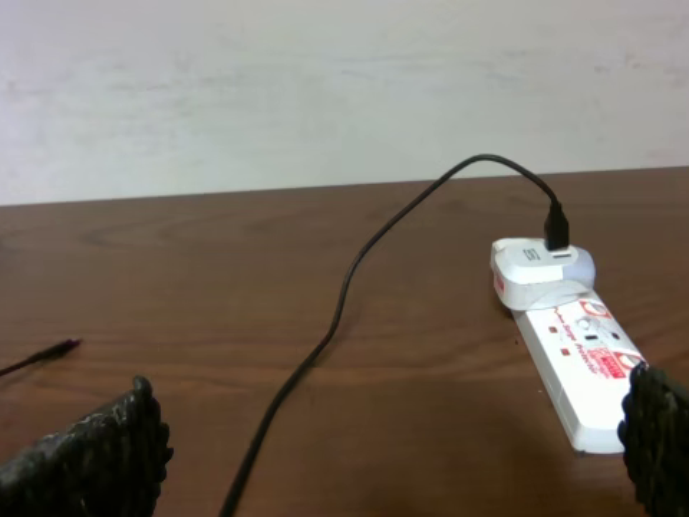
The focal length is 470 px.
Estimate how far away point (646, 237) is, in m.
0.469
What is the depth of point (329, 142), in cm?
58.8
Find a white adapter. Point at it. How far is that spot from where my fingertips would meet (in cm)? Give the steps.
Where the fingertips would meet: pixel (382, 427), depth ≈ 9.5 cm
White adapter: pixel (586, 356), depth ≈ 29.7 cm
Forward = object depth - fingertip depth = 29.7 - 9.5 = 20.2 cm
Right of the fingertips ≈ 13.0 cm
Down from the fingertips ≈ 3.0 cm
Straight-line distance = √(forward² + right² + down²) = √(20.2² + 13.0² + 3.0²) = 24.2 cm
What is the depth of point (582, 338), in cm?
31.1
